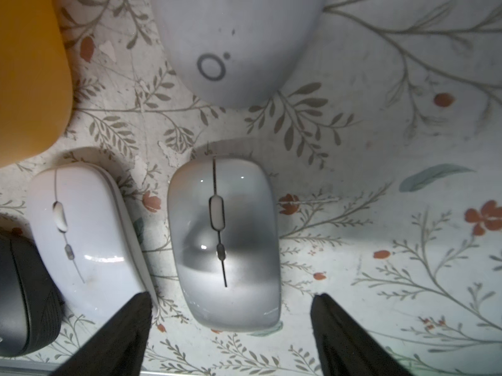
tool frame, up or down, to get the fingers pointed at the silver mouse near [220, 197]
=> Up.
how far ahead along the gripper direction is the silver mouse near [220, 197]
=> 3 cm.
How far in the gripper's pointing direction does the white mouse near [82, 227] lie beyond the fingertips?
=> 3 cm.
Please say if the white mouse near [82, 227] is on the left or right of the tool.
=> Left.
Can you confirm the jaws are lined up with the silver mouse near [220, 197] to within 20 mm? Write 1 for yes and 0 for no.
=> 0
